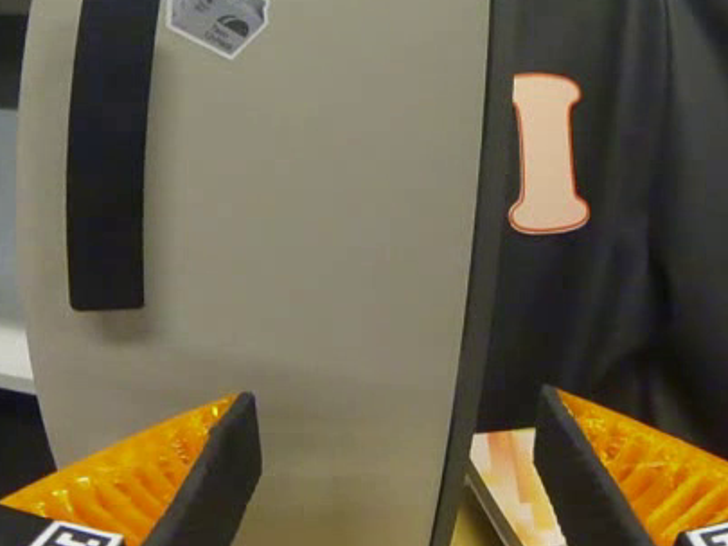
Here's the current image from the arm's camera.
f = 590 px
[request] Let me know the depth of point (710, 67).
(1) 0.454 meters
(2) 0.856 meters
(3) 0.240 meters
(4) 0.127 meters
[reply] (2)
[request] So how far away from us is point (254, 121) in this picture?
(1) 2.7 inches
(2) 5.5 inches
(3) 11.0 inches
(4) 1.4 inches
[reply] (3)
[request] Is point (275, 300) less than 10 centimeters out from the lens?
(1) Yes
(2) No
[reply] (2)
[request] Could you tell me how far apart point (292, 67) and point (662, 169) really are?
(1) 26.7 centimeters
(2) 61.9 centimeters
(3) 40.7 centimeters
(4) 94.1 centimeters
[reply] (4)
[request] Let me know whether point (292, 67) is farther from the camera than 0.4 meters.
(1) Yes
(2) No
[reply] (2)
